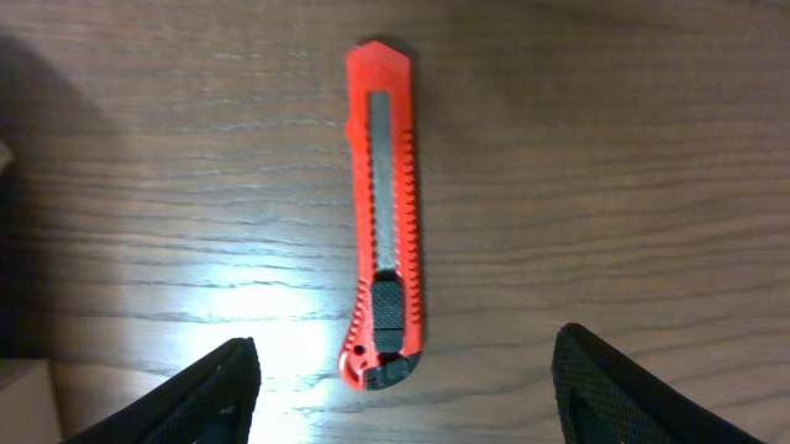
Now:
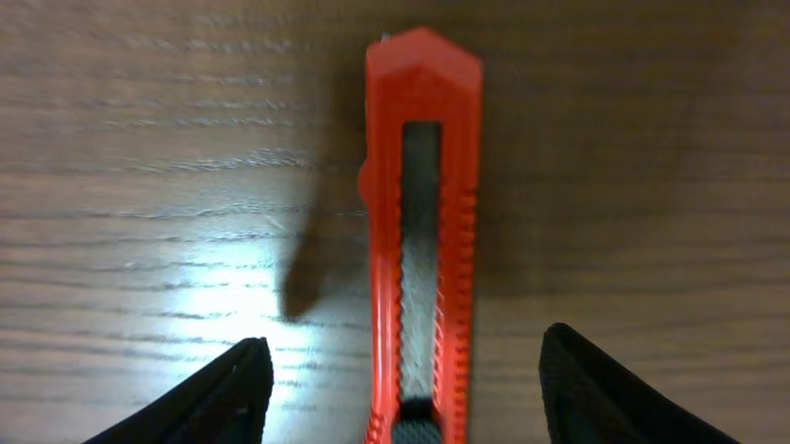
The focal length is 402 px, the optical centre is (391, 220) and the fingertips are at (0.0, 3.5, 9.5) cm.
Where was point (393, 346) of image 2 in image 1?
[368, 231]
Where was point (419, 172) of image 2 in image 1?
[378, 120]
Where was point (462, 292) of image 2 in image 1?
[408, 194]
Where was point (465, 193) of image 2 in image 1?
[405, 131]
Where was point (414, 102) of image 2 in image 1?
[372, 81]
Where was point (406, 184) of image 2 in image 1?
[371, 127]
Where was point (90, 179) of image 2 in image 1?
[191, 136]
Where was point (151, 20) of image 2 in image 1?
[230, 44]
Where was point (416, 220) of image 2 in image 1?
[378, 148]
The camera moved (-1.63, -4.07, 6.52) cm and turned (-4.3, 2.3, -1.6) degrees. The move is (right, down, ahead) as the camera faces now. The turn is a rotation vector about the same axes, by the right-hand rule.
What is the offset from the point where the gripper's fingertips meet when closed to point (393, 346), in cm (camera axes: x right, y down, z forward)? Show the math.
Match in image 1: (368, 231)
Lens distortion: small
Corrected for the turn = (368, 231) rotated by (4.3, -2.3, 1.6) degrees = (352, 200)
Parallax in y = 200 − 346 = -146 px
Pixels from centre = 200 − 220 = -20 px
Depth = (focal length × move down − pixels from centre × move ahead) / parallax = (402 × (-4.07) − (-20) × 6.52) / (-146) = (-1636.14 − (-130.4)) / (-146) = -1505.74 / (-146) = 10.3 cm
Right of the camera = (x − centre x) × depth / focal length = (393 − 391) × 10.3 / 402 = 0.1 cm
Down from the camera = (y − centre y) × depth / focal length = (346 − 220) × 10.3 / 402 = 3.2 cm
Offset = (right, down, depth) − fingertips = (0.1, 3.2, 10.3) − (0.0, 3.5, 9.5) = (0.1, -0.3, 0.8) cm
Between the fingers? maybe
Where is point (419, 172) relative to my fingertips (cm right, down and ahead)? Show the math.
Match in image 1: (378, 120)
Lens distortion: small
Corrected for the turn = (378, 120) rotated by (4.3, -2.3, 1.6) degrees = (365, 86)
Parallax in y = 86 − 172 = -86 px
Pixels from centre = 86 − 220 = -134 px
Depth = (focal length × move down − pixels from centre × move ahead) / parallax = (402 × (-4.07) − (-134) × 6.52) / (-86) = (-1636.14 − (-873.68)) / (-86) = -762.46 / (-86) = 8.9 cm
Right of the camera = (x − centre x) × depth / focal length = (419 − 391) × 8.9 / 402 = 0.6 cm
Down from the camera = (y − centre y) × depth / focal length = (172 − 220) × 8.9 / 402 = -1.1 cm
Offset = (right, down, depth) − fingertips = (0.6, -1.1, 8.9) − (0.0, 3.5, 9.5) = (0.6, -4.6, -0.6) cm
Between the fingers? no
